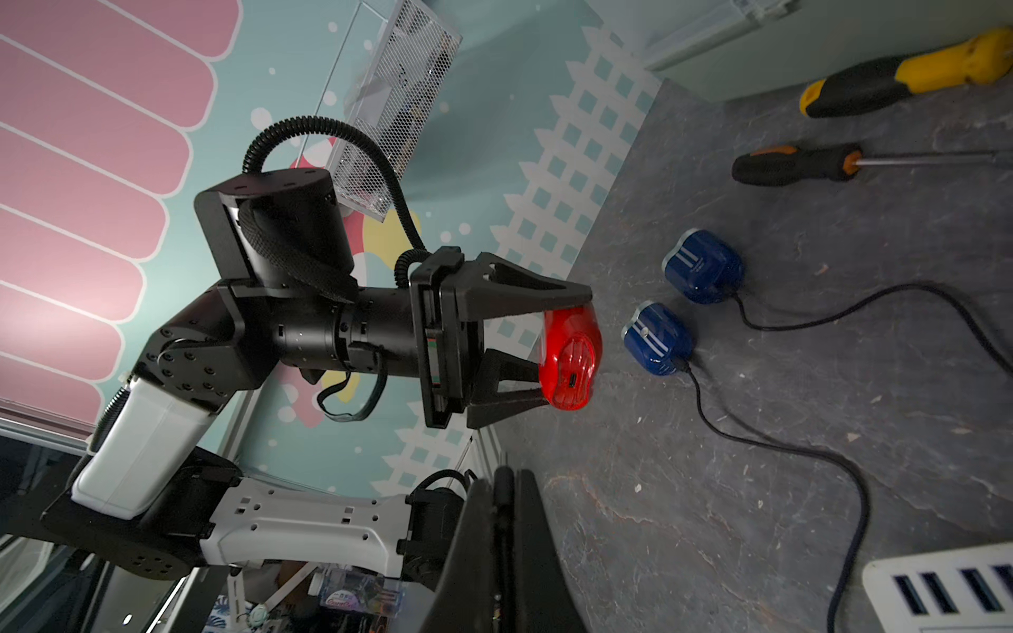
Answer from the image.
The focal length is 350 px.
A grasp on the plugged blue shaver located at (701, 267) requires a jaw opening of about 6.7 cm.
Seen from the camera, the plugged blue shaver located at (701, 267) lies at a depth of 32.0 cm.
